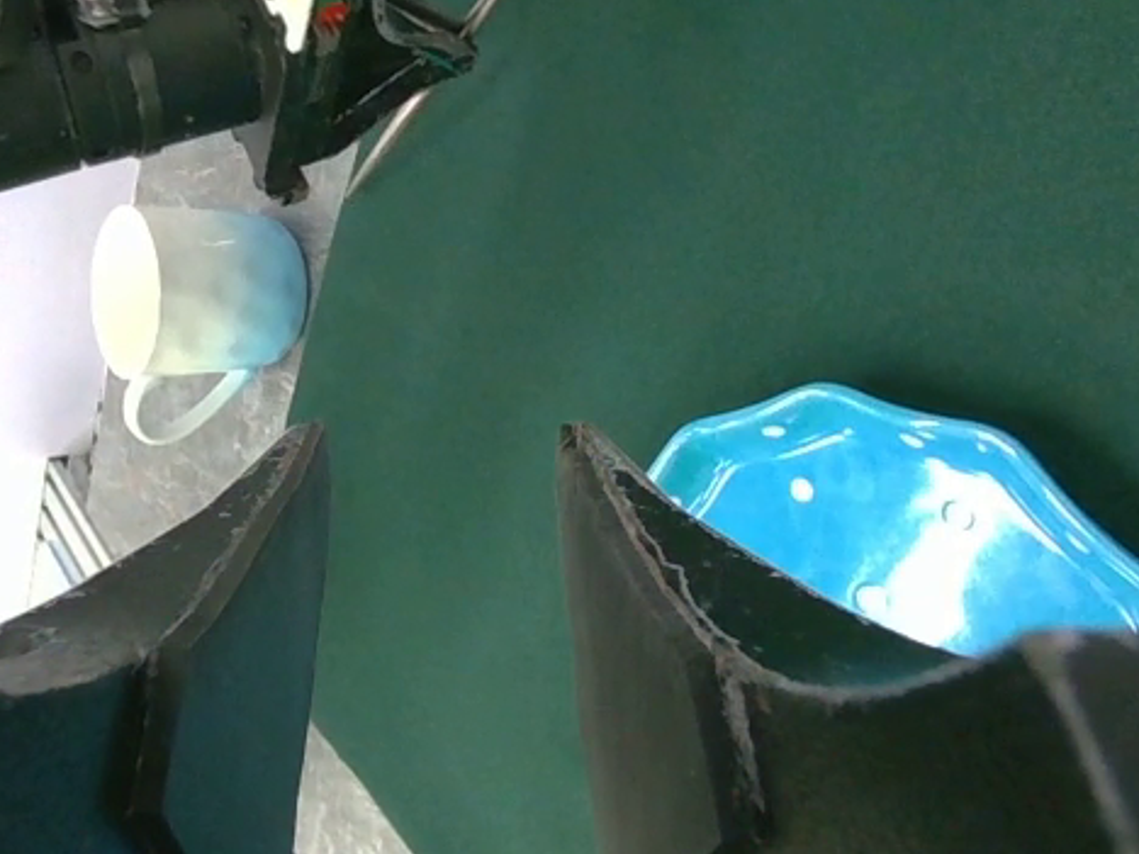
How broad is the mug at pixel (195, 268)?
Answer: 113 millimeters
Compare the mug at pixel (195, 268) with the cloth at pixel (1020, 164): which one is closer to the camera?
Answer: the cloth
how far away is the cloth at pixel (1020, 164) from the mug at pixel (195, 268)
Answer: 371 millimeters
